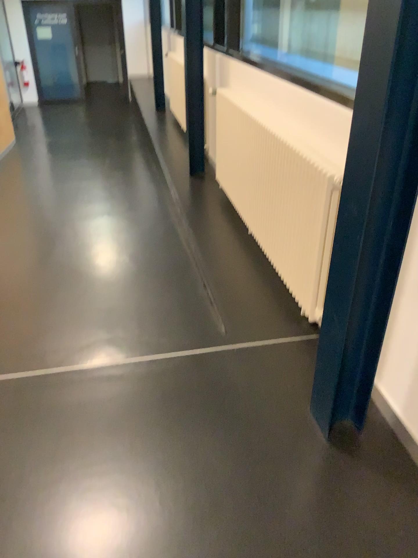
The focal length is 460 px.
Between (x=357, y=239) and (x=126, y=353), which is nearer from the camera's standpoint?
(x=357, y=239)

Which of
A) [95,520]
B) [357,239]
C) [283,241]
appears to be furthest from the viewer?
[283,241]

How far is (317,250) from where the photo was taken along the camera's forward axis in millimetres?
2027

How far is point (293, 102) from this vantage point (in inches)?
97.2

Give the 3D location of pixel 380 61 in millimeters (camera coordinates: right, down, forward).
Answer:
(448, -548, 1199)

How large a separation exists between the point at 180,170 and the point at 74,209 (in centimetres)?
112

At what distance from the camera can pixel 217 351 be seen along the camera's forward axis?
2299 millimetres

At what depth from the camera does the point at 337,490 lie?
161 centimetres

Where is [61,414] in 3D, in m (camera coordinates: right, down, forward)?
(-0.62, 0.59, 1.94)

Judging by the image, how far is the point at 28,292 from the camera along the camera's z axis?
2.91 metres

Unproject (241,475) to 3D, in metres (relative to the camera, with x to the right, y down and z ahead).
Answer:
(0.12, 0.73, 1.67)

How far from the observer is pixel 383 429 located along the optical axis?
1.83 m

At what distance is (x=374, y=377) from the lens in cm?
189

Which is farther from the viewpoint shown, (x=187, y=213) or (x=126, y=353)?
(x=187, y=213)

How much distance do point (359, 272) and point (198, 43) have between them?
3256 millimetres

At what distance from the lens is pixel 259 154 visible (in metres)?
2.79

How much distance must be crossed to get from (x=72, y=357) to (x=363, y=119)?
1705mm

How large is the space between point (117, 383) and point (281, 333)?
2.84ft

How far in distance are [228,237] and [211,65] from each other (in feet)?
5.58

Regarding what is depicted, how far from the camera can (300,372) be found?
2.16 metres

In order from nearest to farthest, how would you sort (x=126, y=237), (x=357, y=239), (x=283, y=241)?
(x=357, y=239)
(x=283, y=241)
(x=126, y=237)

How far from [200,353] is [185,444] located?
0.57 m
